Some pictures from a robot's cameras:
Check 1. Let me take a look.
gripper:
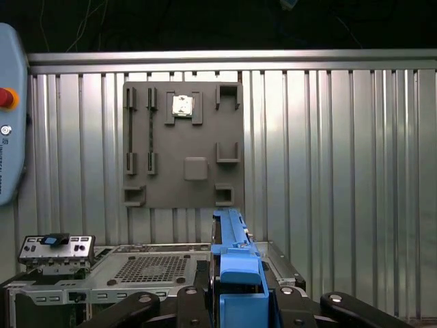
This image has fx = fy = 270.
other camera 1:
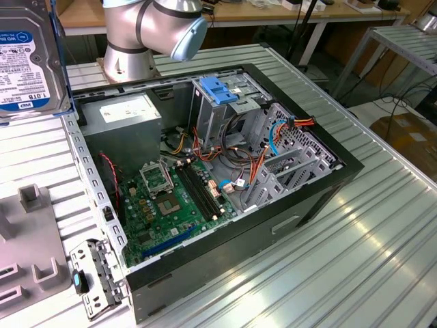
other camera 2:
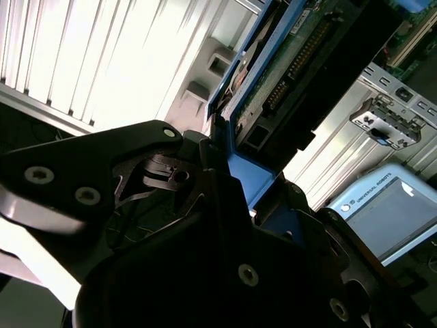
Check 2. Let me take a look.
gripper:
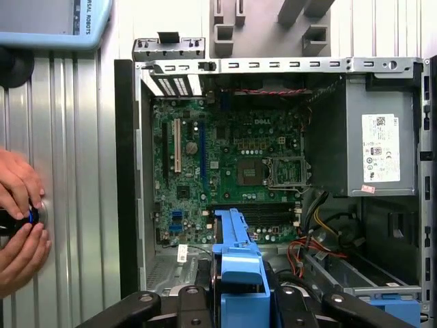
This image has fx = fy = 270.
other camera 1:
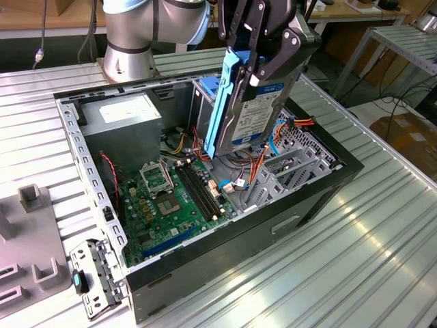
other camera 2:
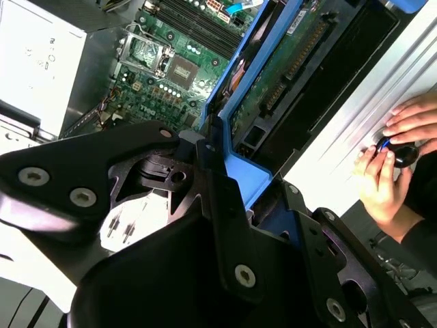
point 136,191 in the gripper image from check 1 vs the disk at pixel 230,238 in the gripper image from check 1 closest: the disk at pixel 230,238 in the gripper image from check 1
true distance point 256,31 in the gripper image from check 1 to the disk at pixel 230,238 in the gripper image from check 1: 133.5 cm
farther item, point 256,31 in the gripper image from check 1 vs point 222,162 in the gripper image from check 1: point 256,31 in the gripper image from check 1
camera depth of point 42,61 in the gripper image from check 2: 45.7 cm
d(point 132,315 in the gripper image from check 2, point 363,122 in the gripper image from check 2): 30.8 cm
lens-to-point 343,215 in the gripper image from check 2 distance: 45.9 cm
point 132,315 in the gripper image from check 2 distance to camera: 9.2 cm
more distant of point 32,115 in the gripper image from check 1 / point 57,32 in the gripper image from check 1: point 57,32 in the gripper image from check 1
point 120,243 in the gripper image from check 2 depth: 28.9 cm
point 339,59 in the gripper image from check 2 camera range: 29.1 cm
